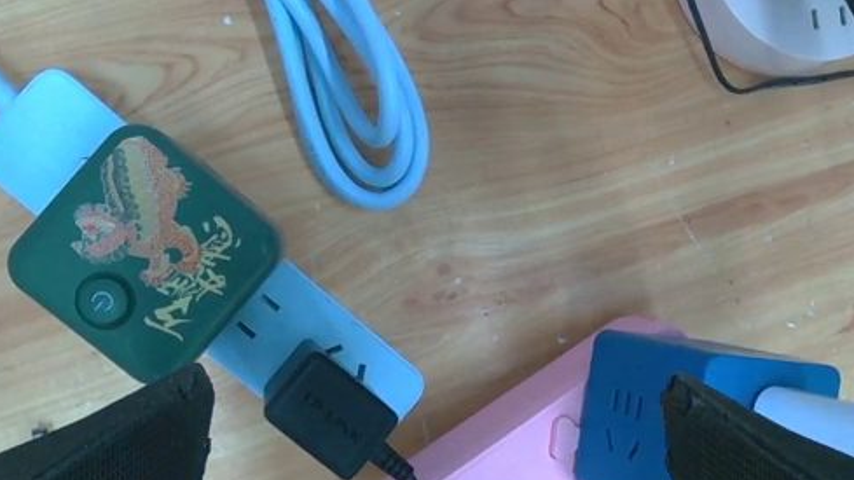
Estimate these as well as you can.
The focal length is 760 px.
Q1. Rotating the image by a full turn, which half holds the round white power strip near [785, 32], left or right?
A1. right

Q2. Once the photo is flipped top to bottom, which side of the frame holds the round white power strip, left or right?
A2. right

